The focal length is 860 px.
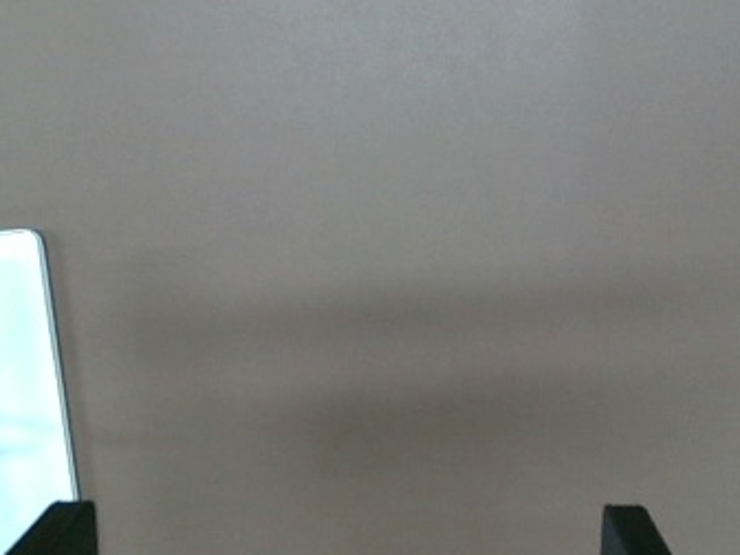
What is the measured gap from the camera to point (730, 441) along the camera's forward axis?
21.93 inches

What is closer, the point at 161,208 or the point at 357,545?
the point at 161,208

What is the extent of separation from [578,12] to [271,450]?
345 mm

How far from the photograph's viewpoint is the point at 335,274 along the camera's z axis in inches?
21.79

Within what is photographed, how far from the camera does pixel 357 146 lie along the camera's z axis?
21.09 inches

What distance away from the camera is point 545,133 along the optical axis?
526 millimetres

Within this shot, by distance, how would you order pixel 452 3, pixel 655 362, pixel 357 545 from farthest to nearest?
pixel 357 545 → pixel 655 362 → pixel 452 3

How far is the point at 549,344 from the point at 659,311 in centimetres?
7.3

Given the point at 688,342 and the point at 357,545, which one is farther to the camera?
the point at 357,545

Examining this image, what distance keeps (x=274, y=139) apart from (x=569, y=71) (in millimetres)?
190

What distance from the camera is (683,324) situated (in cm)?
54.4

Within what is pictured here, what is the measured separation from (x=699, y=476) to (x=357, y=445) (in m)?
0.23

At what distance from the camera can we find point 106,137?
1.793 ft

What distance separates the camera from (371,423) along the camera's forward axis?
572 millimetres

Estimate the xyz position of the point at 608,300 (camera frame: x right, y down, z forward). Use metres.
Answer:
(0.153, 0.014, 0.544)

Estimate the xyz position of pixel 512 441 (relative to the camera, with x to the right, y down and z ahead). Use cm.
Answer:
(9.4, 10.7, 56.7)

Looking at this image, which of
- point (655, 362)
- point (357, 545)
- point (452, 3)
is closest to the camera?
point (452, 3)

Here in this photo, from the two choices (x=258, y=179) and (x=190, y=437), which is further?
(x=190, y=437)

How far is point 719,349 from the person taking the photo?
545 mm

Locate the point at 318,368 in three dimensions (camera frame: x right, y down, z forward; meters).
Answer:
(-0.033, 0.058, 0.567)

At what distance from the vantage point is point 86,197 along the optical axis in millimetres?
555

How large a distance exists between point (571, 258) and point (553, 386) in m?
0.09

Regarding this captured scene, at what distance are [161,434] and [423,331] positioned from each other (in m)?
0.19
